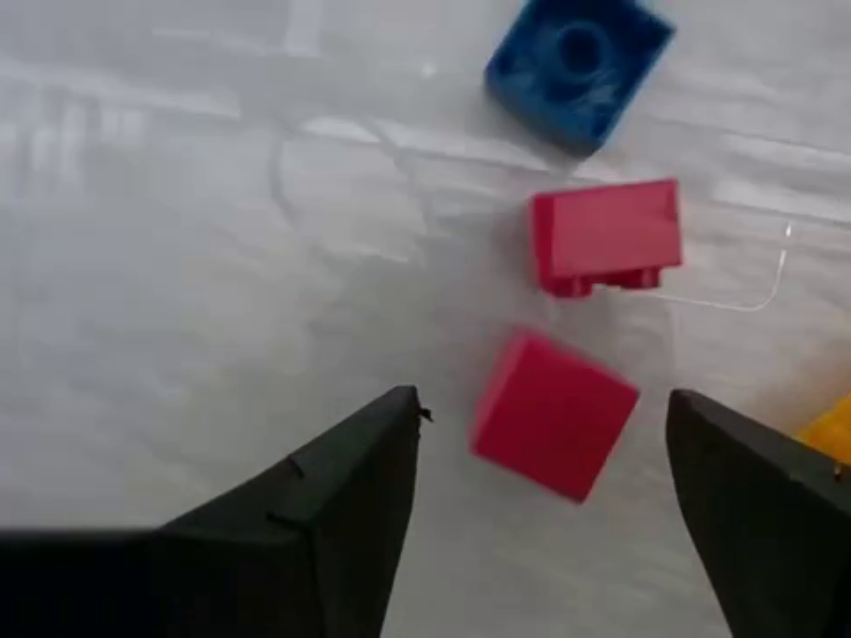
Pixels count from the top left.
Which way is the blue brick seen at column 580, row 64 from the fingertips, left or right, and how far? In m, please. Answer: 0.01 meters to the right
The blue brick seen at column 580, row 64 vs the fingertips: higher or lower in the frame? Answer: higher
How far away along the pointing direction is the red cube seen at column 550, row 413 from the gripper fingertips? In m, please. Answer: 0.02 meters
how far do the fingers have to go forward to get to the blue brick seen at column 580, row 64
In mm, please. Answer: 53 millimeters
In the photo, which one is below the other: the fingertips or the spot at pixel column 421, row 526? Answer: the spot at pixel column 421, row 526
